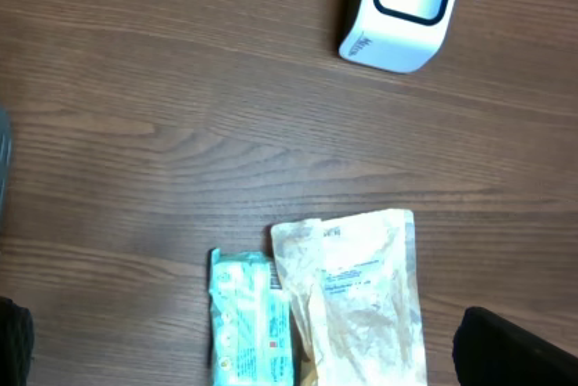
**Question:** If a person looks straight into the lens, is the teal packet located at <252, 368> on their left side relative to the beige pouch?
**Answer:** no

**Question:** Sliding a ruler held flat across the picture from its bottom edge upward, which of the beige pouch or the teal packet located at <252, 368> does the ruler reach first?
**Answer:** the teal packet

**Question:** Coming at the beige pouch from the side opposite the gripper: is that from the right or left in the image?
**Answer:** right

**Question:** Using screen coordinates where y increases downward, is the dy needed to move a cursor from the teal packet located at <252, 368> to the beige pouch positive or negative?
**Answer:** negative

